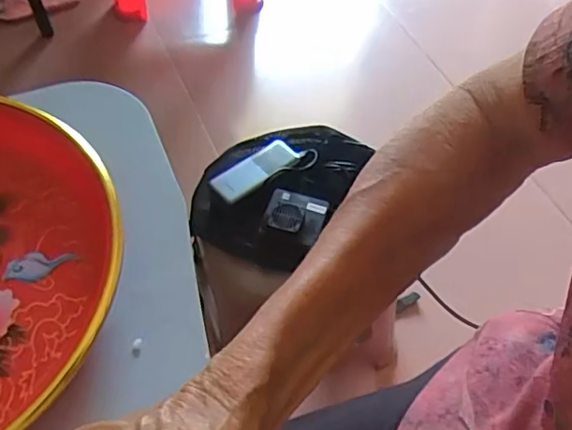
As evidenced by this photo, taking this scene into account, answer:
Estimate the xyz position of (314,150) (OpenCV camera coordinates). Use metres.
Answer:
(0.041, -0.095, 0.858)

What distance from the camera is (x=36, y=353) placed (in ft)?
0.89

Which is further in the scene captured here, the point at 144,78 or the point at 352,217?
the point at 144,78

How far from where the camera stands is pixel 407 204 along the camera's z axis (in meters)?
0.28

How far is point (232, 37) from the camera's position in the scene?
1.67m

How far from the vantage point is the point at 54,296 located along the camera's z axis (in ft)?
0.95

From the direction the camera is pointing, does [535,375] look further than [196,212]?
No

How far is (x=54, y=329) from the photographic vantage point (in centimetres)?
27.9

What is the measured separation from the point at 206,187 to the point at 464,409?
0.52 m

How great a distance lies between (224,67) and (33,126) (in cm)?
139.5

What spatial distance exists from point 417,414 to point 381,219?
0.20 meters

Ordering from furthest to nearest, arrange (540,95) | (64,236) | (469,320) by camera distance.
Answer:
(469,320), (64,236), (540,95)

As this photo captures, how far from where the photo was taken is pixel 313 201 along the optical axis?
0.77 m

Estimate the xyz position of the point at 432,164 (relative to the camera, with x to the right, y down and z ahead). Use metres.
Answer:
(0.073, -0.025, 0.292)

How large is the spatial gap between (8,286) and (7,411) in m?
0.06

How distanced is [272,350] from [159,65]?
58.68 inches

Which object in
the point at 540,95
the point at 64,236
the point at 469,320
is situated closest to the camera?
the point at 540,95

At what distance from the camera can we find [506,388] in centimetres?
39.7

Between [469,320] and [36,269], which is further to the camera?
[469,320]

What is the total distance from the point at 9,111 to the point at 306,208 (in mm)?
479

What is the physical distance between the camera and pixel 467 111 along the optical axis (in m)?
0.30

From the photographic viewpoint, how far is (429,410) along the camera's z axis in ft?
1.34

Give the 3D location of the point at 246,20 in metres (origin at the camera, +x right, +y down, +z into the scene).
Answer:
(-0.113, -0.560, 1.684)
